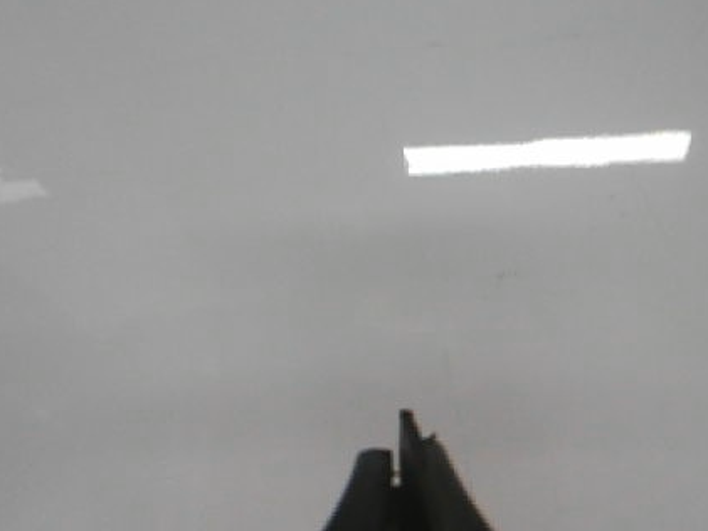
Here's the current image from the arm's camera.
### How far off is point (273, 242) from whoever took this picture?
about 0.361 m

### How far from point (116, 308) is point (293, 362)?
about 0.084 m

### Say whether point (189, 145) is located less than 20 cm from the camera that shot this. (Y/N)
N

